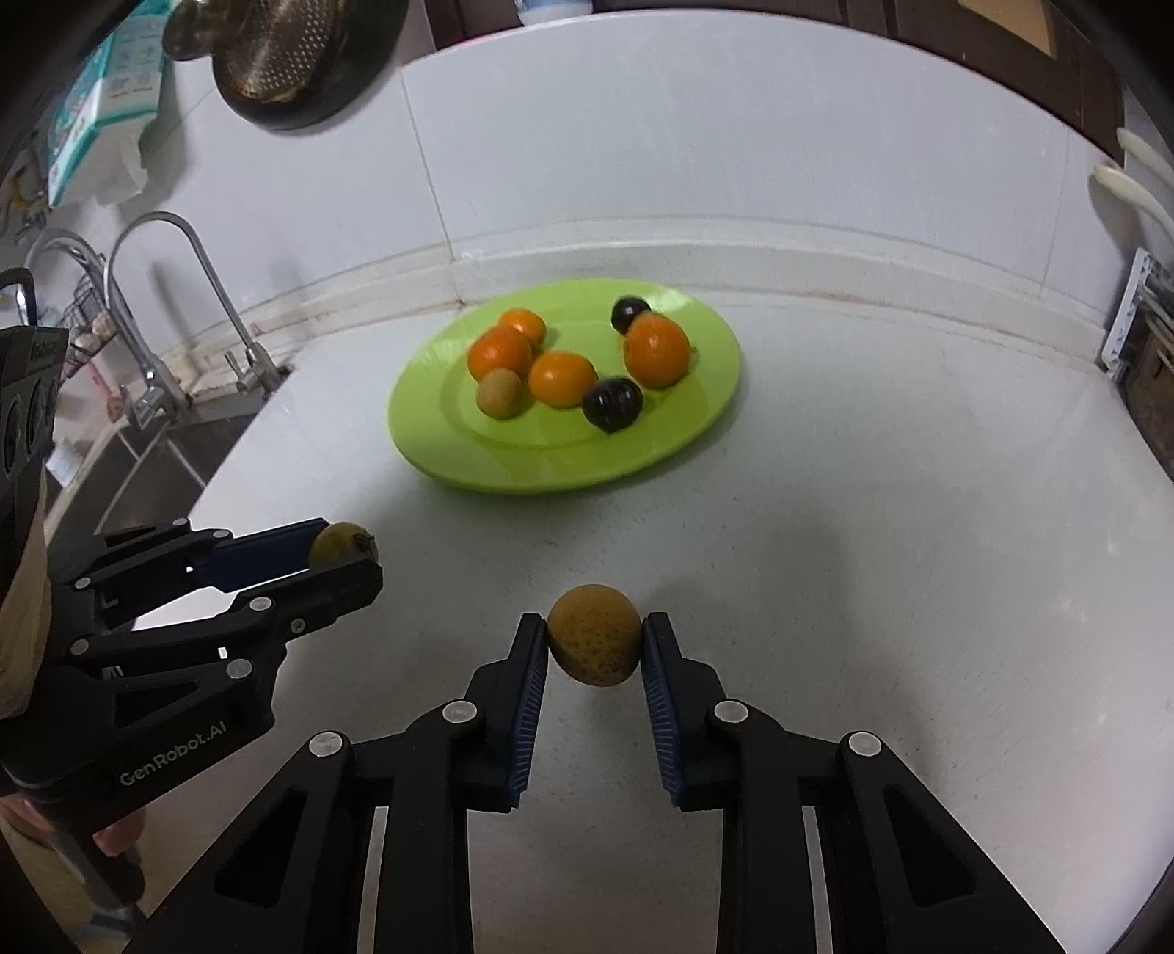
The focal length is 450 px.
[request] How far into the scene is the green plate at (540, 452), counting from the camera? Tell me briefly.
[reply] 9.0 inches from the camera.
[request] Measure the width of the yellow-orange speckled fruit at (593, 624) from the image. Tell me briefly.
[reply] 0.9 inches
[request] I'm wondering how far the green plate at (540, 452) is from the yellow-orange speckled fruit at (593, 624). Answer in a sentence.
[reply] It's about 5.4 inches.
